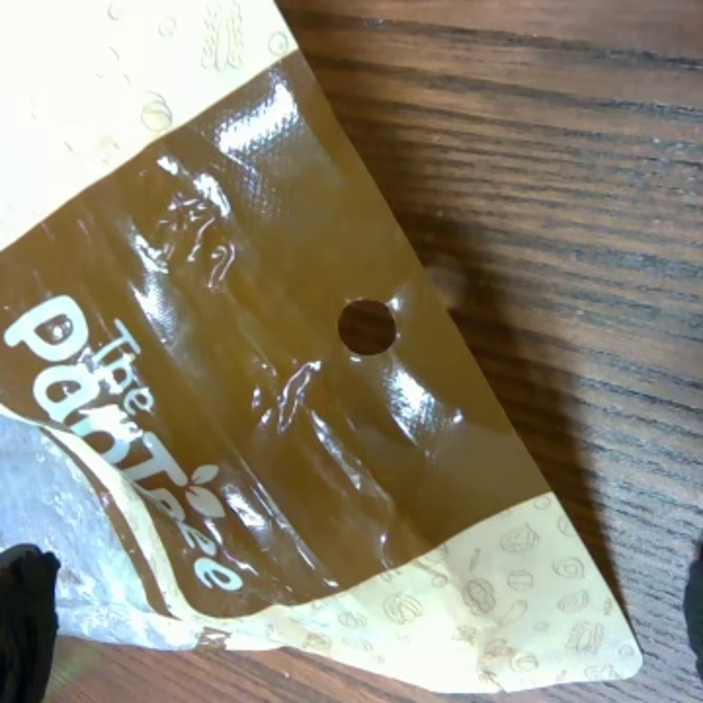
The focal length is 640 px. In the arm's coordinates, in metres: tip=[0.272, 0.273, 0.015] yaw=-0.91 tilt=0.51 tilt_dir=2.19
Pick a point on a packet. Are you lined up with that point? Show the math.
Packet: pixel (155, 237)
Spot straight below the gripper: (422, 533)
Offset right in the image ≈ -0.043 m
Offset up in the image ≈ 0.046 m
Image right, in the arm's axes = (cos(yaw), sin(yaw)) = (cos(-0.91), sin(-0.91)) = (0.614, -0.790)
Image up, in the arm's axes = (-sin(yaw), cos(yaw)) = (0.790, 0.614)
Move = offset right × image right + offset up × image up = -0.043 × (0.614, -0.790) + 0.046 × (0.790, 0.614) = (0.010, 0.062) m
Goal = tip + move = (0.272, 0.273) + (0.010, 0.062) = (0.282, 0.335) m
Distance to move = √(0.010² + 0.062²) = 0.063 m
Lined up (within 0.02 m)? 0.063 ≥ 0.02, so no
